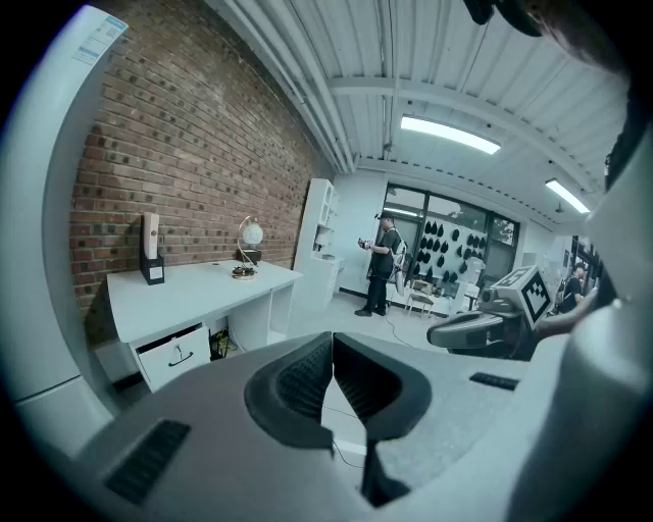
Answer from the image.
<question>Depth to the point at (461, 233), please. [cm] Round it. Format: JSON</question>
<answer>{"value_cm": 271}</answer>
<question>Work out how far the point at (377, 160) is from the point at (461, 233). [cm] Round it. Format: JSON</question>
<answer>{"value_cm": 241}</answer>
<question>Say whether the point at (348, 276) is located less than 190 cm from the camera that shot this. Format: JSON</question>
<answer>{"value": false}</answer>
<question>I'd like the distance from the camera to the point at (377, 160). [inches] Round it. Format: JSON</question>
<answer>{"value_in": 106}</answer>
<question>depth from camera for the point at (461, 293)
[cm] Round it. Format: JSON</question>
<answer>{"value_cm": 242}</answer>
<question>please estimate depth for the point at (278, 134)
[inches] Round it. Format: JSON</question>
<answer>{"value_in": 50}</answer>
